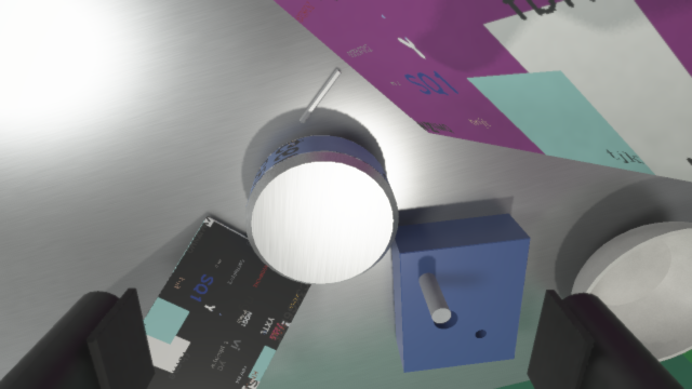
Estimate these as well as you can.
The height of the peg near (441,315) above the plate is 0.03 m.
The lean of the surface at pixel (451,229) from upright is 0°.
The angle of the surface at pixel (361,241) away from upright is 90°.
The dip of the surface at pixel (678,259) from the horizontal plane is 33°.
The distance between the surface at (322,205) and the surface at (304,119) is 0.05 m.
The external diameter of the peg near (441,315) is 0.01 m.
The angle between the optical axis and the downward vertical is 27°.
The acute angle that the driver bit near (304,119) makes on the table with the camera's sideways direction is 52°.
